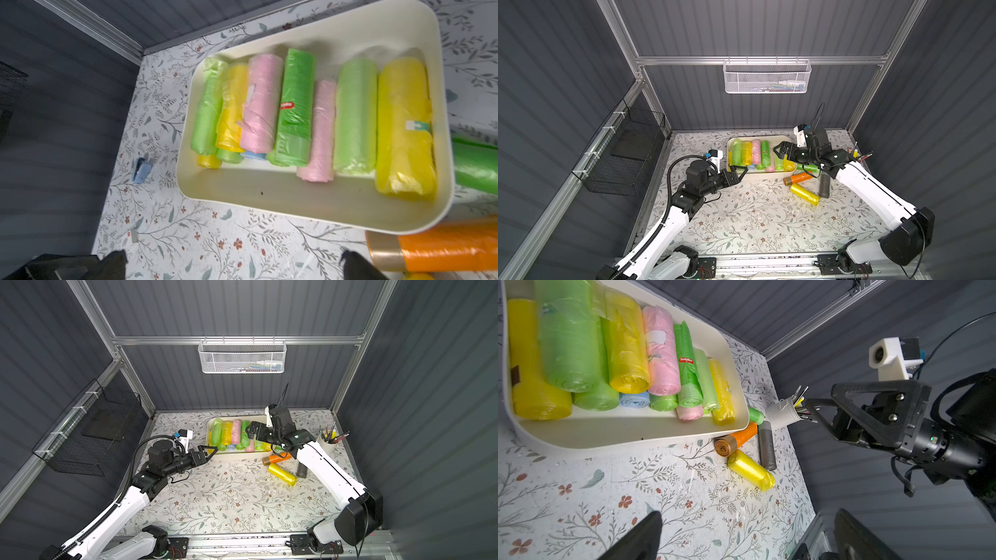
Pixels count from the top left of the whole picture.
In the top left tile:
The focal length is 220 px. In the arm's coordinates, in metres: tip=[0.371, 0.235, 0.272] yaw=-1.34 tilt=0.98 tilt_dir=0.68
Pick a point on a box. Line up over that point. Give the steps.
Box: pixel (305, 205)
Going straight down, the gripper lands at: (341, 245)
Error right in the picture ≈ -0.040 m
Error up in the picture ≈ 0.050 m
Picture right, in the arm's axes = (cos(yaw), sin(yaw)) = (cos(-1.34), sin(-1.34)) = (0.229, -0.973)
Picture up, in the arm's axes = (-sin(yaw), cos(yaw)) = (0.973, 0.229)
Move = error right × picture right + error up × picture up = -0.040 × (0.229, -0.973) + 0.050 × (0.973, 0.229) = (0.039, 0.050) m
Target = tip + move = (0.371, 0.235) + (0.039, 0.050) = (0.410, 0.285) m
Distance to move = √(0.039² + 0.050²) = 0.063 m
Lined up to begin with (within 0.02 m)? 0.063 ≥ 0.02, so no
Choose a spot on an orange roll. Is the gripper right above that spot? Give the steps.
Orange roll: pixel (475, 245)
Going straight down, the gripper lands at: (341, 245)
Error right in the picture ≈ 0.122 m
Error up in the picture ≈ 0.004 m
Picture right, in the arm's axes = (cos(yaw), sin(yaw)) = (cos(-1.34), sin(-1.34)) = (0.229, -0.973)
Picture up, in the arm's axes = (-sin(yaw), cos(yaw)) = (0.973, 0.229)
Move = error right × picture right + error up × picture up = 0.122 × (0.229, -0.973) + 0.004 × (0.973, 0.229) = (0.032, -0.118) m
Target = tip + move = (0.371, 0.235) + (0.032, -0.118) = (0.403, 0.117) m
Distance to move = √(0.032² + (-0.118)²) = 0.122 m
Lined up (within 0.02 m)? 0.122 ≥ 0.02, so no
